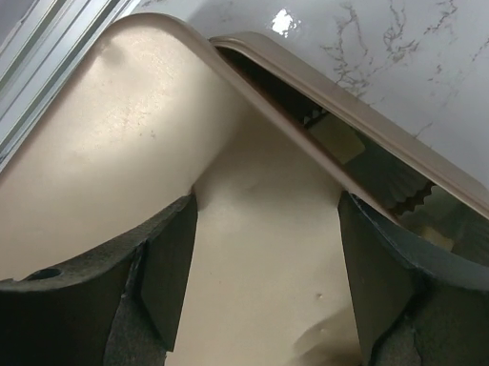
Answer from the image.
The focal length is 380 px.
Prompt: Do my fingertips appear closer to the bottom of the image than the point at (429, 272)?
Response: No.

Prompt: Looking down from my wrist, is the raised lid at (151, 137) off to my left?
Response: Yes.

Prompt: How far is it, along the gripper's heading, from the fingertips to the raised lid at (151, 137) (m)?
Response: 0.018 m.

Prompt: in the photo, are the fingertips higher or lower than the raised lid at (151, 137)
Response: Lower.

